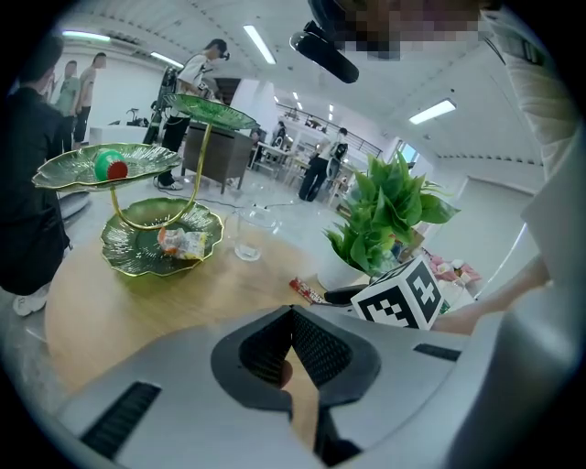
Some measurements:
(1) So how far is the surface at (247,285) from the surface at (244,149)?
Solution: Straight line: 1.82 metres.
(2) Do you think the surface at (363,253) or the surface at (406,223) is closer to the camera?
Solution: The surface at (406,223) is closer to the camera.
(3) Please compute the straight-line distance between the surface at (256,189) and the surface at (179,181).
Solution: roughly 1.20 metres
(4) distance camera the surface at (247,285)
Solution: I'd say 0.25 metres.
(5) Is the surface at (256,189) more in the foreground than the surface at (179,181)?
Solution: No.
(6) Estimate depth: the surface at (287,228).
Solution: The surface at (287,228) sits about 1.54 metres away.
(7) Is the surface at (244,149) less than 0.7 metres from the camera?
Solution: No.
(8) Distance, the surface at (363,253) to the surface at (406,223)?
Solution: roughly 0.10 metres
